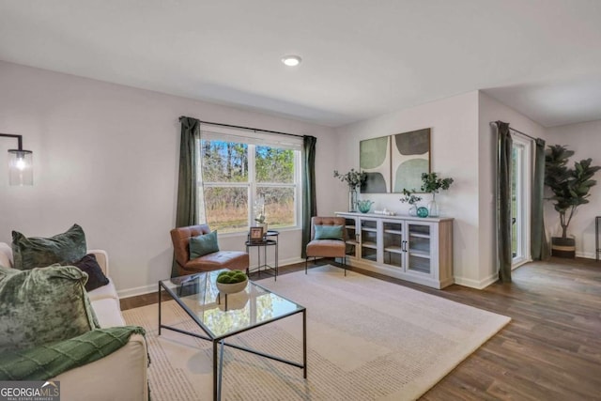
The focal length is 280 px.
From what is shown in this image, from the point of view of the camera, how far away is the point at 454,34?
225 centimetres

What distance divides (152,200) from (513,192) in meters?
5.60

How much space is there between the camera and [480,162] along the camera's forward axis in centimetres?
354

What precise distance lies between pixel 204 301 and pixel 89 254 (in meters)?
1.34

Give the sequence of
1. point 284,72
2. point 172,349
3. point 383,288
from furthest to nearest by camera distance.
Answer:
point 383,288, point 284,72, point 172,349

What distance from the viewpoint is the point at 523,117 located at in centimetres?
460

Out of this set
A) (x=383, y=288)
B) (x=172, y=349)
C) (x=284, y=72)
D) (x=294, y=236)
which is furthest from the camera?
(x=294, y=236)

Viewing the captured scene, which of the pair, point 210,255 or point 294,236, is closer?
point 210,255

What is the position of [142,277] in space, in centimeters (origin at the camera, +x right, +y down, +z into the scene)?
(-194, 94, 346)

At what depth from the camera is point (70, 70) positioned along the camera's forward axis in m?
2.91

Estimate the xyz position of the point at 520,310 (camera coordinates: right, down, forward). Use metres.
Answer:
(2.27, 1.13, 2.91)

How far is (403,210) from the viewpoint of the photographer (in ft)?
14.3

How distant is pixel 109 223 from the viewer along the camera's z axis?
10.6 feet

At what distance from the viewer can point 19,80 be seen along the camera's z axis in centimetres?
275

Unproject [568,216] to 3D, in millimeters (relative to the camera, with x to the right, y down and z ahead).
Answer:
(5171, 308, 5445)

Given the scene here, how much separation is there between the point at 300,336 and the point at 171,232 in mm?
1967

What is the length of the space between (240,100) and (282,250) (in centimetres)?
241

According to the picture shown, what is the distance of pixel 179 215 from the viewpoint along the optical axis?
11.9 feet

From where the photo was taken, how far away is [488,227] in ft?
12.2

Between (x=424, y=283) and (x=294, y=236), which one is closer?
(x=424, y=283)

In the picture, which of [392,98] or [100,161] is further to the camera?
[392,98]

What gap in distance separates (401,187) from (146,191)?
3567mm

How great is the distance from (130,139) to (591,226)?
25.1 ft
